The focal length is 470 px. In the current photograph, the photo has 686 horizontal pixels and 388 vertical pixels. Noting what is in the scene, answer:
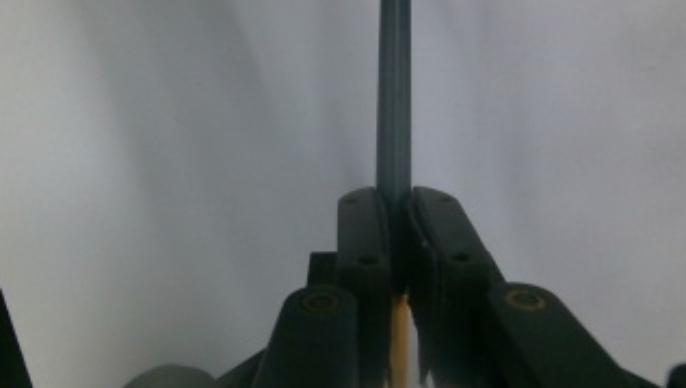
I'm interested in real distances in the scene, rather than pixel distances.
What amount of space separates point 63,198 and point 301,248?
89 millimetres

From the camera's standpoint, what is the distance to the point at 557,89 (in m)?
0.159

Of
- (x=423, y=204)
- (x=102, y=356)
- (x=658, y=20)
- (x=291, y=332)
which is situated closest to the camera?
(x=291, y=332)

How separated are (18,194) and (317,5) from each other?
5.05 inches

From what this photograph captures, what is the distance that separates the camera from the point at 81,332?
0.575ft

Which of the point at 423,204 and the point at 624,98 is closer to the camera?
the point at 423,204

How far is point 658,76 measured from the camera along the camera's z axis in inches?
6.16

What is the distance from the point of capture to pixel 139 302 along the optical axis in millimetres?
173

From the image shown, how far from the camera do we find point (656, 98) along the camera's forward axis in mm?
157

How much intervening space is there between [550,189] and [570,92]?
34 mm

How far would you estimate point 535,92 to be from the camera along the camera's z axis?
0.159 m

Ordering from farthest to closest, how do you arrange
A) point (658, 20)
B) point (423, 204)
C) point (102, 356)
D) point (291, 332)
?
point (102, 356), point (658, 20), point (423, 204), point (291, 332)

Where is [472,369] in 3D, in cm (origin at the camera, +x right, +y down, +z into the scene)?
(2.0, 2.7, 7.2)

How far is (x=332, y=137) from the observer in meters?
0.165

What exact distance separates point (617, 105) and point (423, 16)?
73mm

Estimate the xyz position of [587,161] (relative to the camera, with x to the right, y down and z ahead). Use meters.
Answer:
(0.084, -0.011, 0.160)

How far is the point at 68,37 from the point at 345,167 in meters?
0.109

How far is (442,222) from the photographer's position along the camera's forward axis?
83 millimetres

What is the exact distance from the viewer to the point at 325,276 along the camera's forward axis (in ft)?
0.262

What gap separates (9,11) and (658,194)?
9.33 inches

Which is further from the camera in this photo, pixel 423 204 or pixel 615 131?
pixel 615 131

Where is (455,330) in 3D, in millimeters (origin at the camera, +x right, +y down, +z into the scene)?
(17, 21, 71)

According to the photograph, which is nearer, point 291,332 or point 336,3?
point 291,332
